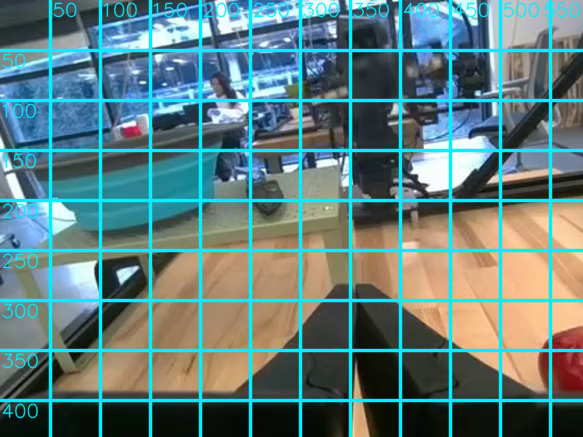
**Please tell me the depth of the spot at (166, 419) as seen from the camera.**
roughly 3.5 cm

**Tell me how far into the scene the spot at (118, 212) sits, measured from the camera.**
roughly 41.6 cm

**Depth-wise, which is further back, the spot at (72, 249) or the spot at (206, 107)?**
the spot at (206, 107)

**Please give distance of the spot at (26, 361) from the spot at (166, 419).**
roughly 266.2 cm

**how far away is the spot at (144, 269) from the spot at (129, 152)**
roughly 32.2 cm

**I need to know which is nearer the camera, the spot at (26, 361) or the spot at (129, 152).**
the spot at (129, 152)

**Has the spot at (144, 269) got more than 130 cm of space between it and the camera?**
no

